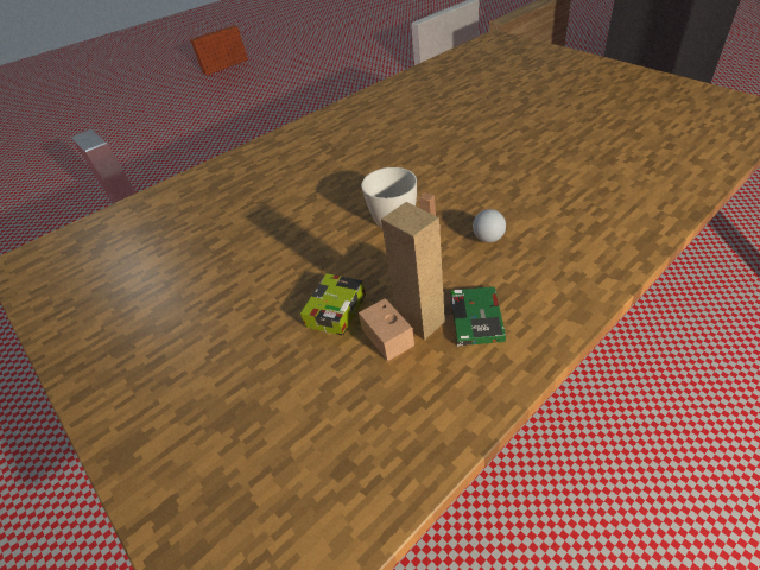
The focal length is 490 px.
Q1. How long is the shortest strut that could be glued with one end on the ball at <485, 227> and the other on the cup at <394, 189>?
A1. about 11.2 centimetres

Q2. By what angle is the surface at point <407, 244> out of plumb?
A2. about 0 degrees

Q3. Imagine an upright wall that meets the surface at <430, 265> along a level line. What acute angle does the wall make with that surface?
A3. about 0 degrees

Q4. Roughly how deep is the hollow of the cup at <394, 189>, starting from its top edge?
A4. about 7.5 centimetres

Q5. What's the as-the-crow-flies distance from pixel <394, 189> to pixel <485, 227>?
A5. about 20.9 centimetres

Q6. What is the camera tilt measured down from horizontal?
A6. about 45 degrees

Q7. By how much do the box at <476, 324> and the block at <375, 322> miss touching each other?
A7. about 6.1 centimetres

